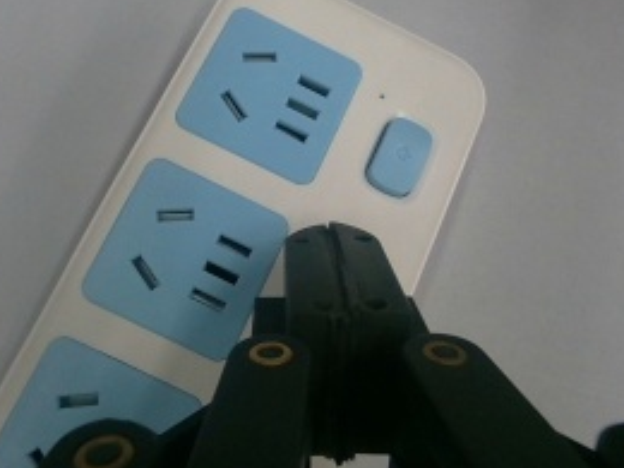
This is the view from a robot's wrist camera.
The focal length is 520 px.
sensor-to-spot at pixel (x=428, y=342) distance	3 in
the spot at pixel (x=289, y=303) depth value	3 in
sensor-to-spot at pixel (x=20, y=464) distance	4 in
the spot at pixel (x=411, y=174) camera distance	5 in
